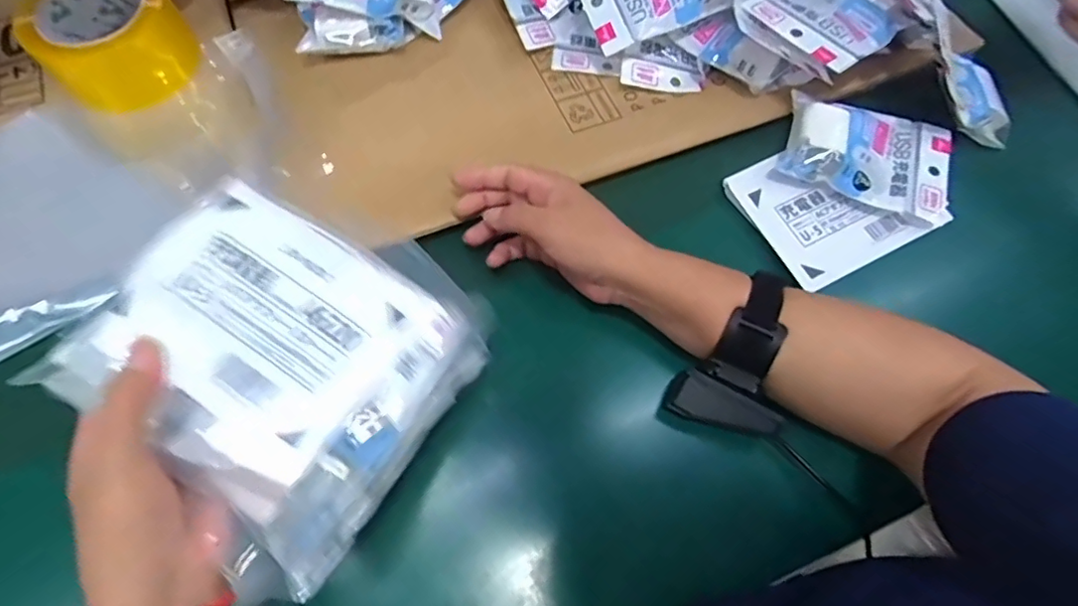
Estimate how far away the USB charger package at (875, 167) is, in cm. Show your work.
Edge pixels: (779, 154), (948, 195)
True size ≈ 14.3 cm
Size in pixels = √((948 − 779)² + (195 − 154)²) = 174 px
Focal length ≈ 560 px
Distance from the camera = focal length × true size ÷ size in pixels = 560 × 14.3 ÷ 174 = 46.0 cm
